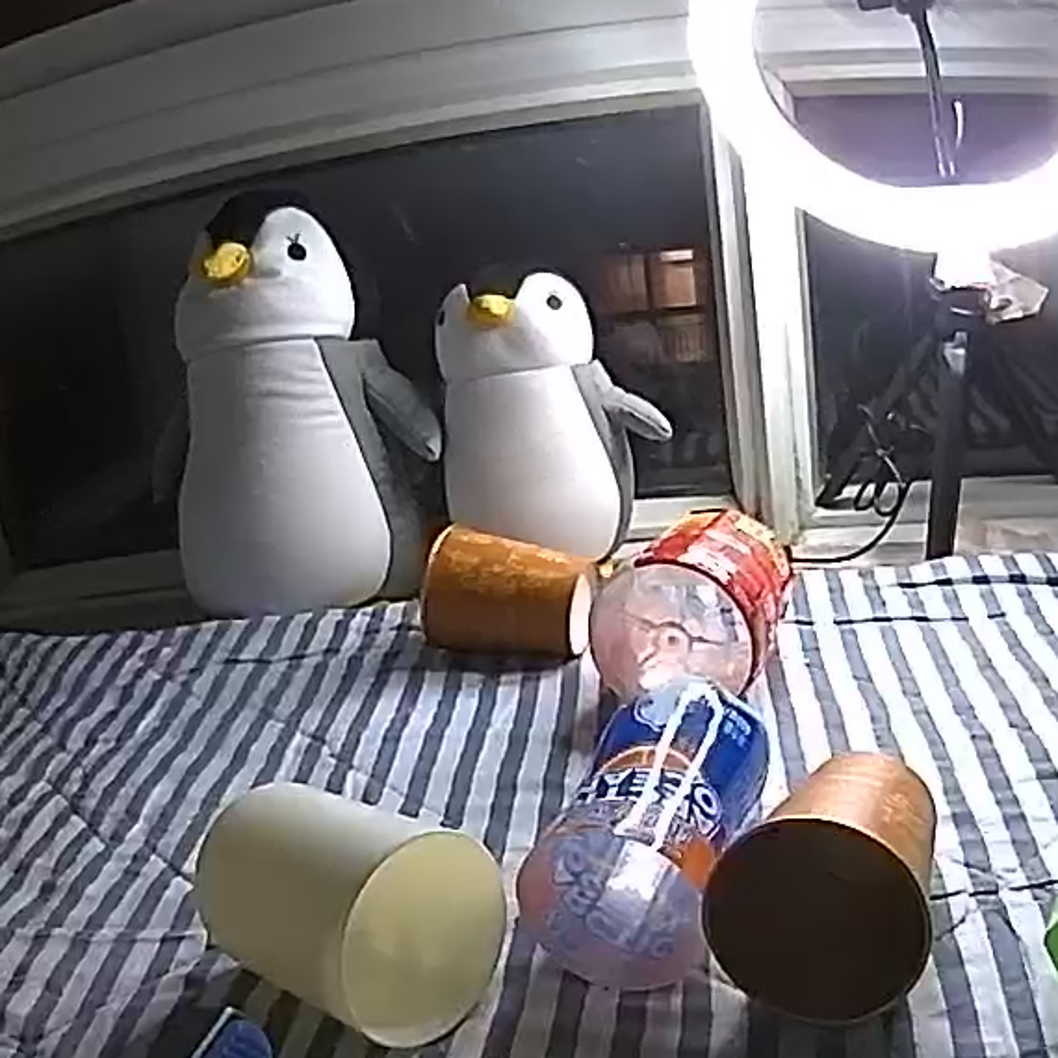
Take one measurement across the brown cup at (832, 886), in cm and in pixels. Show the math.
Physical size ~ 6.8 cm
Edges: (710, 883), (927, 890)
Size in the image = sqrt((927 - 710)**2 + (890 - 883)**2) = 217 px
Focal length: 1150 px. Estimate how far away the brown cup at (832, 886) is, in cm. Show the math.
Depth = focal length * physical size / size in the image = 1150 * 6.8 / 217 = 36.0 cm
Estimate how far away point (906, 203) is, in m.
0.633
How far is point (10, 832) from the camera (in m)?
0.512
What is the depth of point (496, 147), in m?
0.735
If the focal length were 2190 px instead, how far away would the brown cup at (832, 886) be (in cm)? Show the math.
Depth = focal length * physical size / size in the image = 2190 * 6.8 / 217 = 68.6 cm
